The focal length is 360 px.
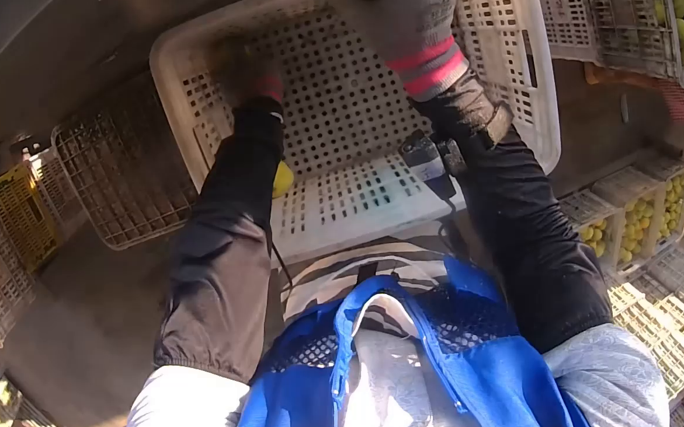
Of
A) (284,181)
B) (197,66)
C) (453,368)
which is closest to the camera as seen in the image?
(453,368)

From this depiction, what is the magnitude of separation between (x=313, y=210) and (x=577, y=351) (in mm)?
472

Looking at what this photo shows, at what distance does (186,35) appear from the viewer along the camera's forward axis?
1.265ft

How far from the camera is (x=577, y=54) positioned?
748 mm

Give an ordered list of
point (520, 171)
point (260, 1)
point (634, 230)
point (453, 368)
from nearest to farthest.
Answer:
point (453, 368) < point (520, 171) < point (260, 1) < point (634, 230)

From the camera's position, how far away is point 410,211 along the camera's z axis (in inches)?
21.27

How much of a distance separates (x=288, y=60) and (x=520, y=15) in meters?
0.432

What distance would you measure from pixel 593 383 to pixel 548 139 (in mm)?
418

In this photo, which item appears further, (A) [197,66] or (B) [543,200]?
(A) [197,66]

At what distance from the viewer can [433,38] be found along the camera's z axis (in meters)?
0.254

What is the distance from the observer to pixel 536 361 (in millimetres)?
223

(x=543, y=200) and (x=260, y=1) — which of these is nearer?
(x=543, y=200)

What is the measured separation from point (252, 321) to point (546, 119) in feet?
1.628

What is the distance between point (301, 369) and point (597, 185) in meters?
1.907

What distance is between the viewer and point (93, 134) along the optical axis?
71.0cm

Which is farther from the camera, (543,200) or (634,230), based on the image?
(634,230)

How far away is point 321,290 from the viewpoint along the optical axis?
2.055 ft

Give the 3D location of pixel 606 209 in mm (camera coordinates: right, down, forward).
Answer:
(1199, 43, 1326)

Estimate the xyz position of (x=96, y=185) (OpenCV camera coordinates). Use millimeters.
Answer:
(-632, -42, 772)

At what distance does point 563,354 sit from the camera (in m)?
0.238

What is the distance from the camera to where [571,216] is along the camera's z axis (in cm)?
148.1

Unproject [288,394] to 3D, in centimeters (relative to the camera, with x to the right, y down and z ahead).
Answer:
(-4.1, 14.3, 25.3)

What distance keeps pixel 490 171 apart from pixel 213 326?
0.281 m
